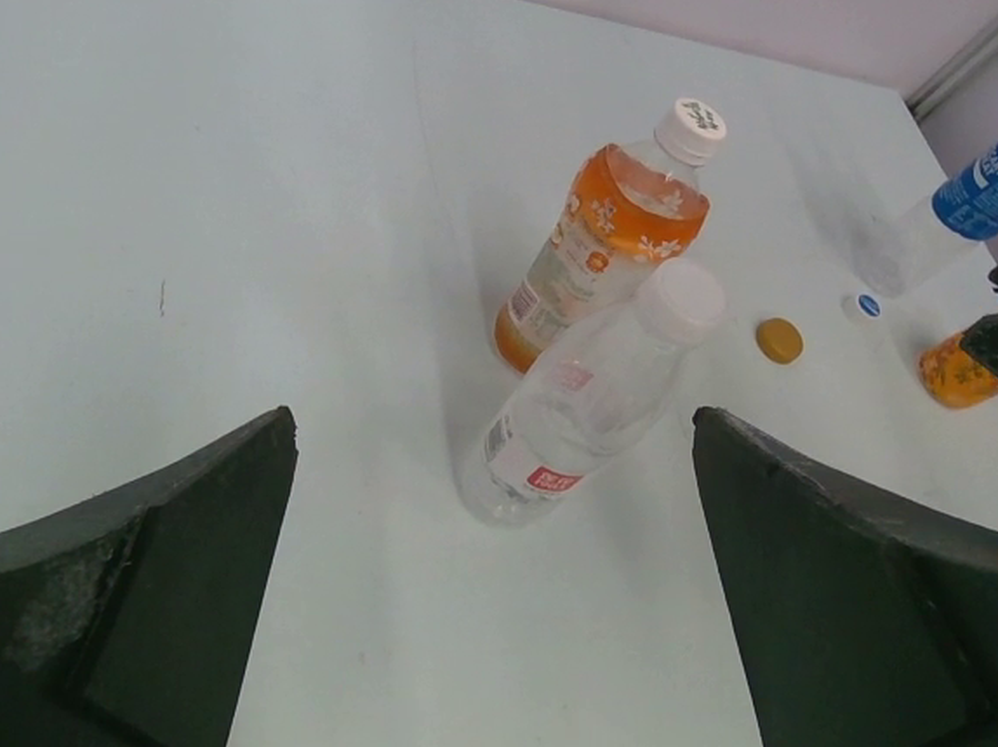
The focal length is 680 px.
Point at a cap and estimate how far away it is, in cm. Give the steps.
Position in the image: (691, 132)
Edge pixels: (672, 155), (710, 109)
Span in pixels = √((710 − 672)² + (155 − 109)²) = 60 px
Real span ≈ 2.9 cm
Distance = focal length × real span / span in pixels = 680 × 2.9 / 60 = 32.9 cm
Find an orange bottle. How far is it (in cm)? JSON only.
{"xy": [637, 207], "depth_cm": 33.9}
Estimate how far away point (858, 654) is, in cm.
8.1
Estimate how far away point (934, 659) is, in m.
0.067
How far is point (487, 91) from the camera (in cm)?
61.2
